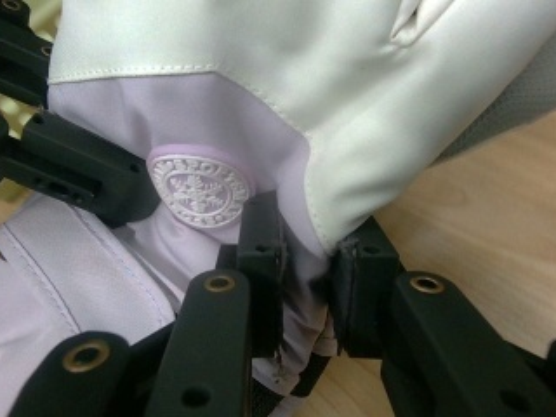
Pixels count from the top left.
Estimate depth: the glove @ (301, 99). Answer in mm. Close to 76mm.
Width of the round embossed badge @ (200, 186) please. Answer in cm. Close to 2cm.
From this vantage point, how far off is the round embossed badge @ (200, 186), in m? Its depth is about 0.09m.
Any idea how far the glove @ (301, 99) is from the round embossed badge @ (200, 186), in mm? I get 30mm.
